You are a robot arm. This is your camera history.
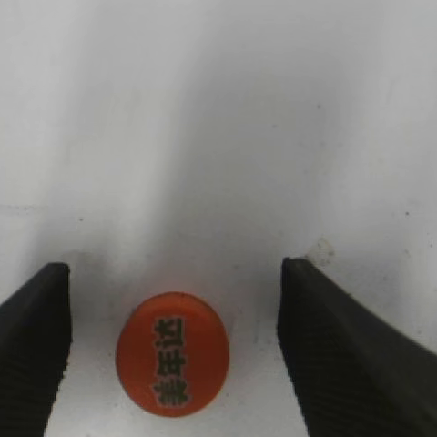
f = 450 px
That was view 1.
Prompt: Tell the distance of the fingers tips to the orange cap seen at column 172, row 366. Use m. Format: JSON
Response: {"estimate_m": 0.018}

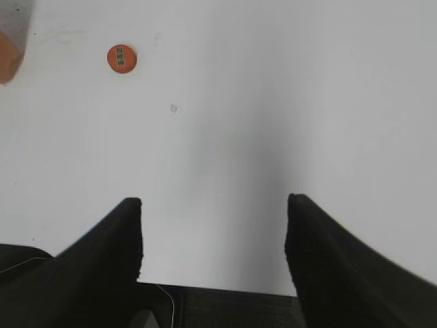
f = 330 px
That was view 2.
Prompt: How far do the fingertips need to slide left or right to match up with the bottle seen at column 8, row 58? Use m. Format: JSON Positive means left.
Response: {"left_m": 0.201}

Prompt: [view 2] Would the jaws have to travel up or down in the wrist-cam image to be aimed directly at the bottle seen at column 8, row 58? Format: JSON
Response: {"estimate": "up"}

